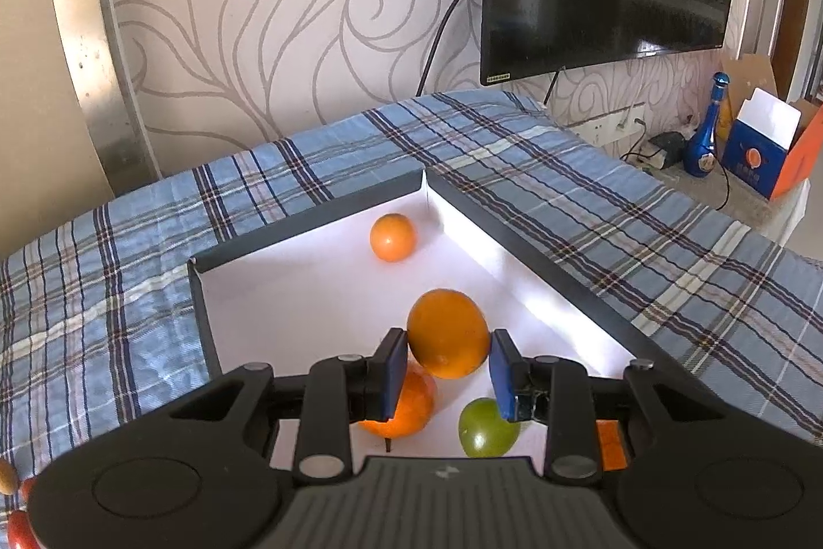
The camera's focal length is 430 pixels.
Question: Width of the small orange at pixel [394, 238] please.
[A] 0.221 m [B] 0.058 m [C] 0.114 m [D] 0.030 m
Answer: [D] 0.030 m

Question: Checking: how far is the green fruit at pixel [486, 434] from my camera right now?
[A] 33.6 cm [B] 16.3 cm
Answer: [B] 16.3 cm

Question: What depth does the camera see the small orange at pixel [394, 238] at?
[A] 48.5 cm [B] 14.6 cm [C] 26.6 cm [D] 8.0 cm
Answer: [C] 26.6 cm

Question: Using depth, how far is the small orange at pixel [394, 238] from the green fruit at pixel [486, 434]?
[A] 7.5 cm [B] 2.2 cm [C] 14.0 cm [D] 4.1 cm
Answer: [C] 14.0 cm

